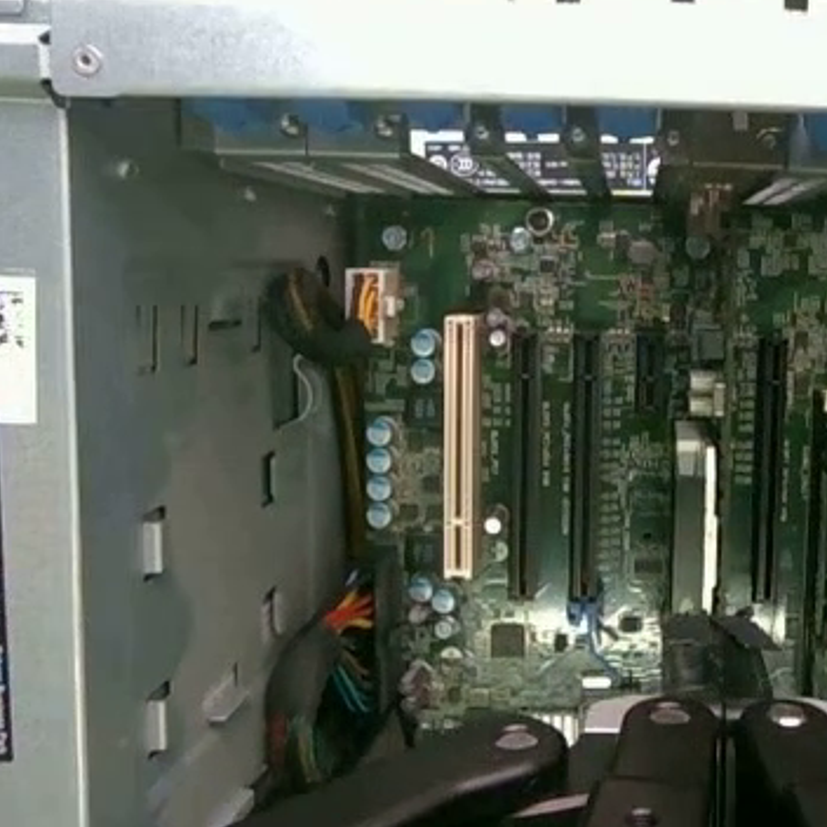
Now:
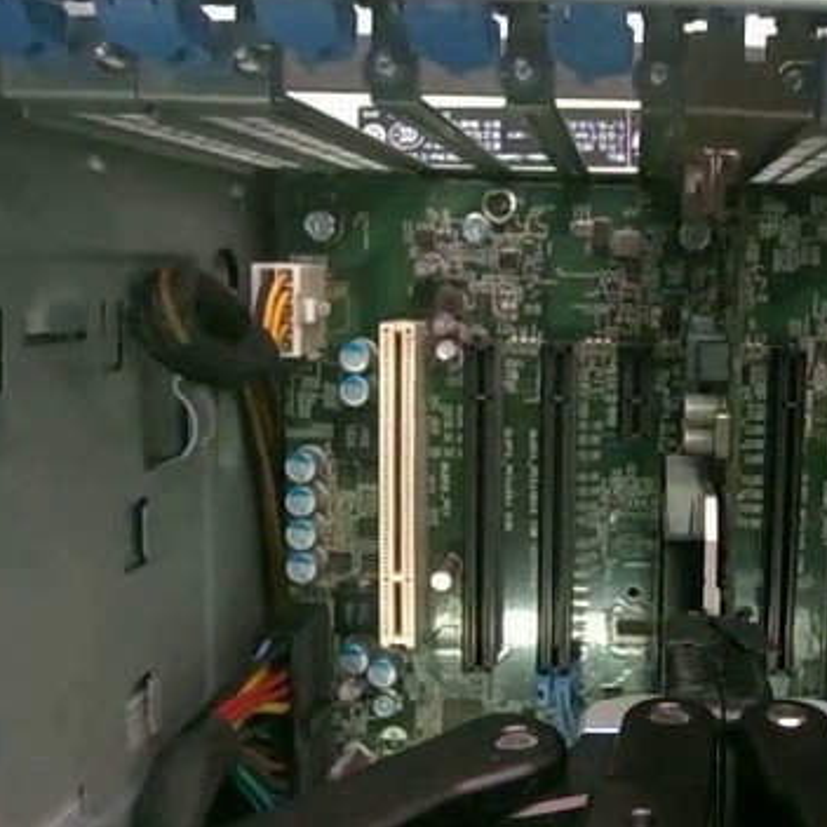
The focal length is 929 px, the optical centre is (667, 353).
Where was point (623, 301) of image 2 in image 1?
[639, 299]
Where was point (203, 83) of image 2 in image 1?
[352, 143]
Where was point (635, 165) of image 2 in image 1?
[649, 189]
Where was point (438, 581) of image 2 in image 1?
[490, 525]
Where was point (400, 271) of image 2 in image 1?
[459, 274]
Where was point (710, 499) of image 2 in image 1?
[710, 450]
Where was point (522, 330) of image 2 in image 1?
[558, 322]
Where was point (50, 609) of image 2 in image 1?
[220, 526]
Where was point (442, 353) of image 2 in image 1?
[494, 341]
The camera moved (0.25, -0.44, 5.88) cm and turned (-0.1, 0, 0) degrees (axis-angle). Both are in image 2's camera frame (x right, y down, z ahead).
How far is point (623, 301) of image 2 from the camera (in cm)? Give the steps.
Same point in image 1: (639, 299)
Lens distortion: small
Corrected for the turn = (639, 299) rotated by (0.1, 0, 0) degrees = (639, 297)
Parallax in x = 639 - 623 = 16 px
Pixels from centre = 639 - 667 = -28 px
Depth = (focal length * move right - pixels from centre * move ahead) / parallax = (929 * 0.25 - (-28) * 5.88) / 16 = (232.25 - (-164.64)) / 16 = 396.89 / 16 = 24.8 cm
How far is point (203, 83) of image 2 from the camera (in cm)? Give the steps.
Same point in image 1: (352, 143)
Lens distortion: small
Corrected for the turn = (352, 143) rotated by (0.1, 0, 0) degrees = (352, 141)
Parallax in x = 352 - 203 = 149 px
Pixels from centre = 352 - 667 = -315 px
Depth = (focal length * move right - pixels from centre * move ahead) / parallax = (929 * 0.25 - (-315) * 5.88) / 149 = (232.25 - (-1852.2)) / 149 = 2084.45 / 149 = 14.0 cm
